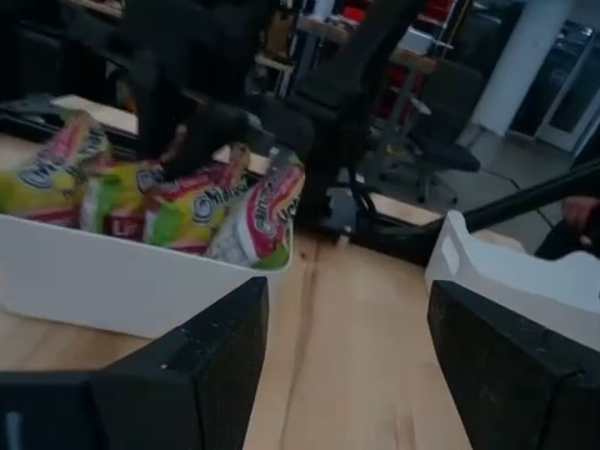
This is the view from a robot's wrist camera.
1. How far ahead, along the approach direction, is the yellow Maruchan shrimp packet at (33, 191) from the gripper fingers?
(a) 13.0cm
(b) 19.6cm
(a)
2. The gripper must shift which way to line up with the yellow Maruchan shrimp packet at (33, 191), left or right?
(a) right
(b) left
(b)
